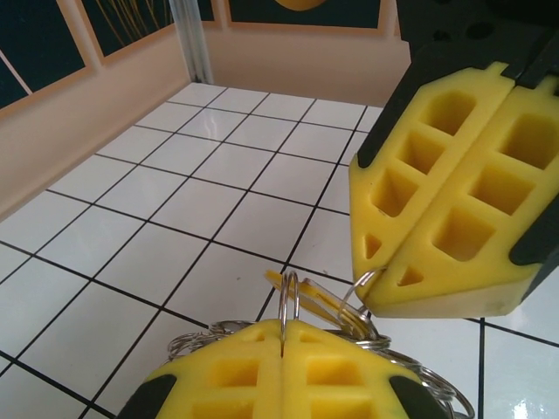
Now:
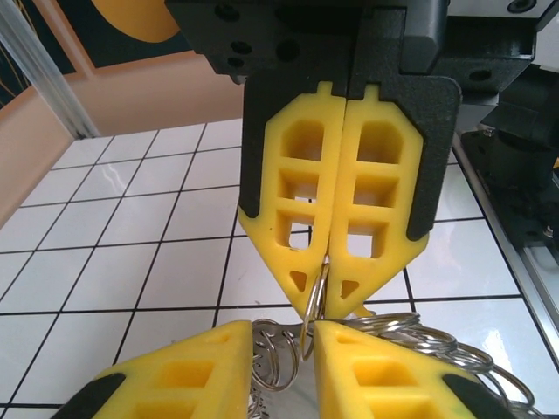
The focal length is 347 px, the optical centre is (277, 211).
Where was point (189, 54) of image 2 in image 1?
[321, 29]
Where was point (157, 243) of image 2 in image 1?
[244, 191]
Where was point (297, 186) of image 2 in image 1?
moved
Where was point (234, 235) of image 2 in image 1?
[318, 205]
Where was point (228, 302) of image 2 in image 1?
[297, 262]
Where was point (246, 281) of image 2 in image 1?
[319, 250]
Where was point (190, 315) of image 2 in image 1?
[259, 262]
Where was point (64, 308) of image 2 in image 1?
[150, 219]
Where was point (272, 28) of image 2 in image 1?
moved
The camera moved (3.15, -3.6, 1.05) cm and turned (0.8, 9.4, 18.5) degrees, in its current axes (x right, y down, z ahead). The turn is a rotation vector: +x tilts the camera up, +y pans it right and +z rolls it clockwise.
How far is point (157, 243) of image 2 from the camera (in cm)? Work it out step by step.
Same point in image 1: (244, 191)
Lens distortion: small
Without the rotation = (244, 191) rotated by (-0.8, -9.4, -18.5) degrees = (182, 216)
Disparity in y = 216 - 243 = -27 px
Pixels from centre = 216 - 211 = 5 px
Depth = (focal length · move down - pixels from centre · move ahead) / disparity = (347 · (-3.6) - 5 · 1.05) / (-27) = (-1249.2 - 5.25) / (-27) = -1254.45 / (-27) = 46.5 cm
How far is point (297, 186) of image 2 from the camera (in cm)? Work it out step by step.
Same point in image 1: it moved, so can't triangulate
Estimated depth ≈ 10.4 cm
